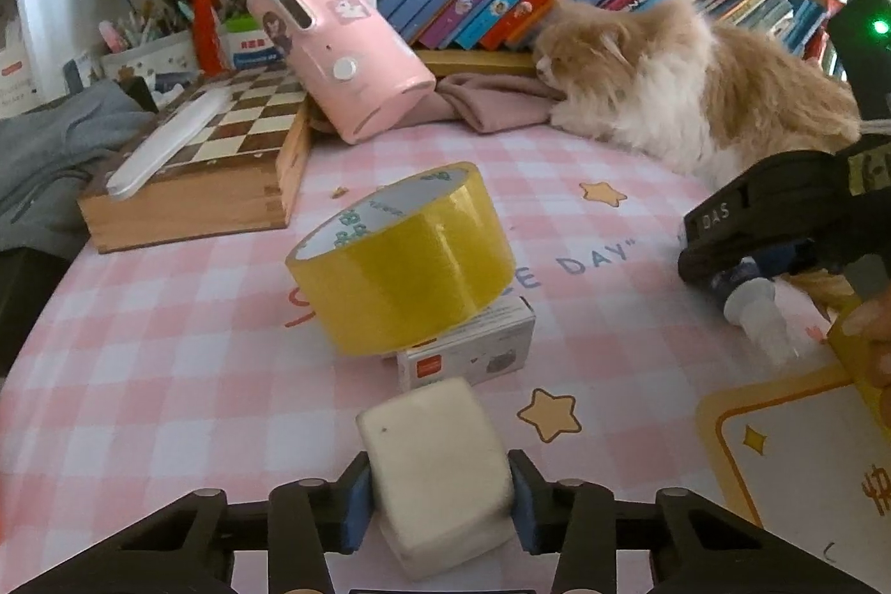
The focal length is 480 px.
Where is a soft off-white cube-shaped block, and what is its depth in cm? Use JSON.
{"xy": [437, 468], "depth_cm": 12.7}
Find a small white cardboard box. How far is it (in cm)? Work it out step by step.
Pixel: (469, 353)
Edge pixels: (405, 390), (534, 318)
Size in pixels = √((534 - 405)² + (390 - 318)²) = 148 px
True size ≈ 5.8 cm
Distance from the camera = focal length · true size / size in pixels = 480 · 5.8 / 148 = 18.8 cm
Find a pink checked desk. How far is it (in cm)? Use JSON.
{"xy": [156, 391], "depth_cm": 19.0}
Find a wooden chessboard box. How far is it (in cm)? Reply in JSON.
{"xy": [200, 161], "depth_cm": 24.8}
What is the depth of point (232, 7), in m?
0.45
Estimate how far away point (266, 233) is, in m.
0.27
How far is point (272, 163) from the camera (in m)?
0.25
